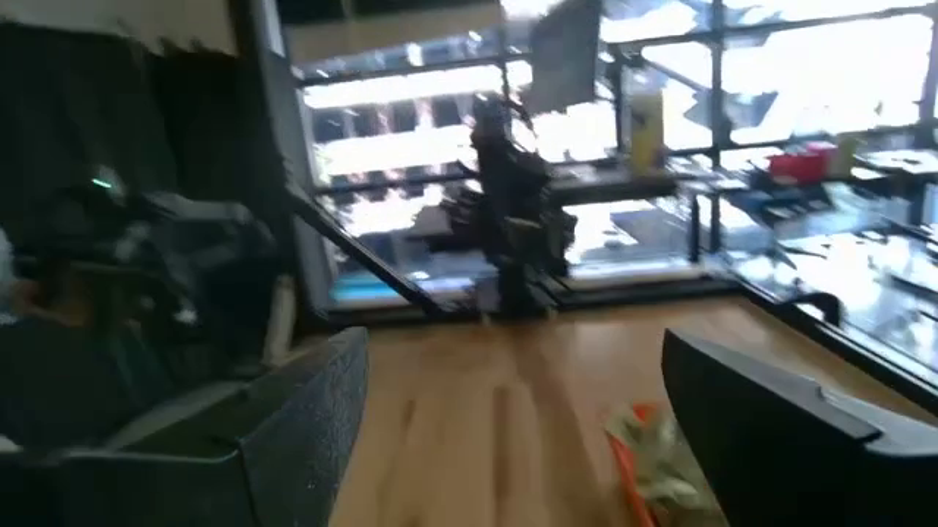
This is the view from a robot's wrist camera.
### How far away from the viewer does the bin at (x=639, y=457) sit?
The camera is separated from the bin at (x=639, y=457) by 35.7 cm.

### What side-to-side motion aligns the claw with the bin at (x=639, y=457)?
In the left-right direction, the bin at (x=639, y=457) is displaced from the claw by 11.3 cm right.

### Find how much the bin at (x=639, y=457) is above or below the end effector axis, per the wrist camera.
In the tool frame, the up-or-down offset from the tool line to the bin at (x=639, y=457) is 20.5 cm down.

